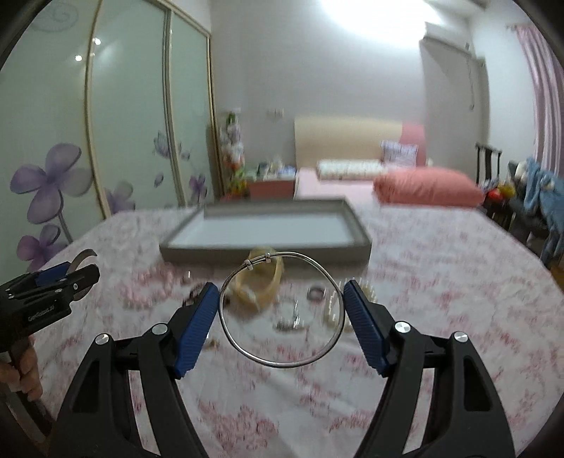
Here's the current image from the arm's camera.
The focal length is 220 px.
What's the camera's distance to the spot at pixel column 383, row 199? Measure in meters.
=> 1.338m
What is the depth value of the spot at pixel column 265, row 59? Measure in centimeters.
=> 181.0cm
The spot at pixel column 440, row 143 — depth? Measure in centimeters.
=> 193.3cm
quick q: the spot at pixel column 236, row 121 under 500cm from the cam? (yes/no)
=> yes
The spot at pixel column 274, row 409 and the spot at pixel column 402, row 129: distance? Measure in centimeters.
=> 251.2cm
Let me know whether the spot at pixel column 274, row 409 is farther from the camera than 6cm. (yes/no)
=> yes
